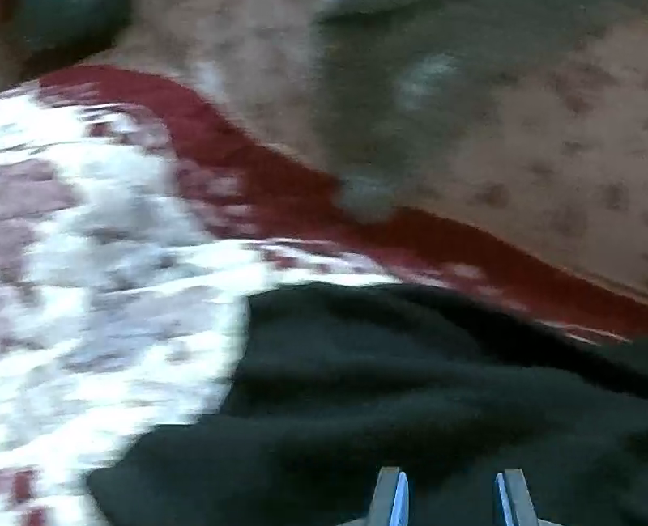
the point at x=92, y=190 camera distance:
0.413 meters
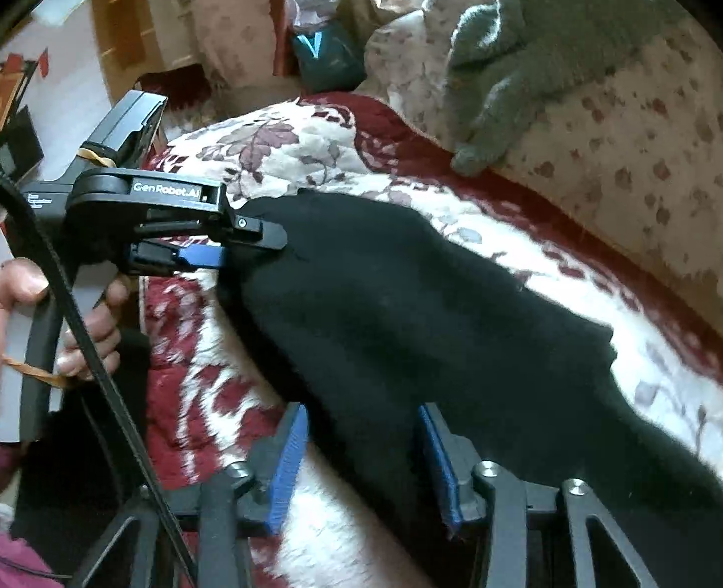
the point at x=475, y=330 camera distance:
0.137 meters
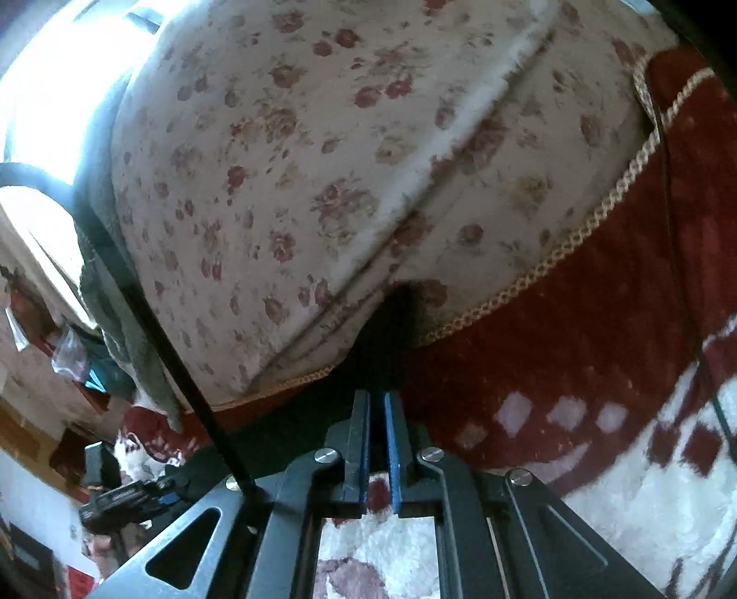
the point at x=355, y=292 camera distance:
0.229 meters
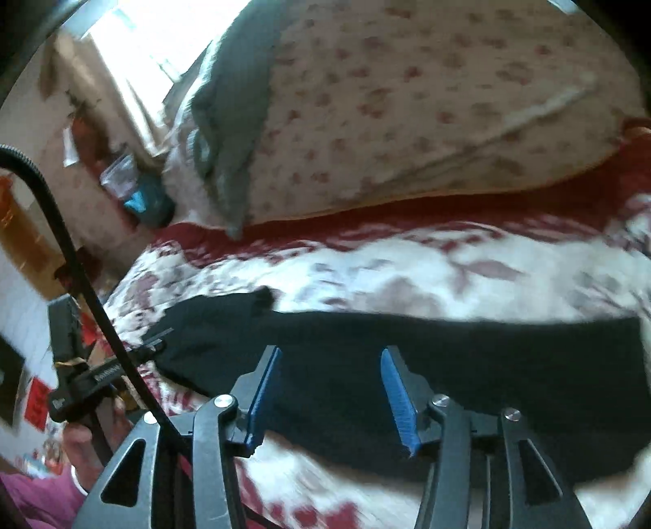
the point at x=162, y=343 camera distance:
0.216 meters
